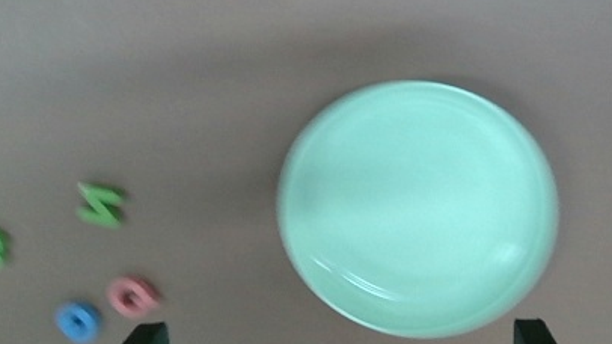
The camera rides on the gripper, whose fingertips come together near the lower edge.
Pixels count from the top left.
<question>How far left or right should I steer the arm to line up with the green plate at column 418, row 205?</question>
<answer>Right 4.3 cm</answer>
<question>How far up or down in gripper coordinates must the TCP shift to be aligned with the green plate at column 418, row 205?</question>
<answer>Down 4.0 cm</answer>
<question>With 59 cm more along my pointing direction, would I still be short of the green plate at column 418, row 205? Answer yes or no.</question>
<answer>No</answer>
